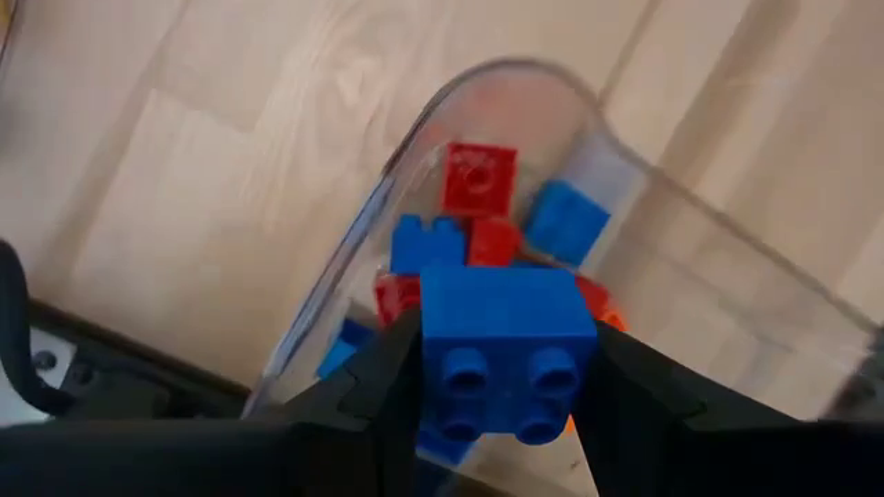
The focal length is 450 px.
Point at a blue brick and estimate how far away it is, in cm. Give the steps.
Pixel: (511, 340)
Endpoints: (423, 355), (590, 355)
Size in pixels = 590 − 423 = 167 px
True size ≈ 3.0 cm
Depth = focal length × true size ÷ size in pixels = 450 × 3.0 ÷ 167 = 8.1 cm
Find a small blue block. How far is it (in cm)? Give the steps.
Pixel: (567, 222)
Endpoints: (544, 251), (582, 195)
Size in pixels = √((582 − 544)² + (251 − 195)²) = 68 px
True size ≈ 3.3 cm
Depth = focal length × true size ÷ size in pixels = 450 × 3.3 ÷ 68 = 21.8 cm
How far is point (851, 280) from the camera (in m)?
0.26
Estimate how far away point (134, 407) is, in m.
0.18
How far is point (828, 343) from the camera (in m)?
0.27
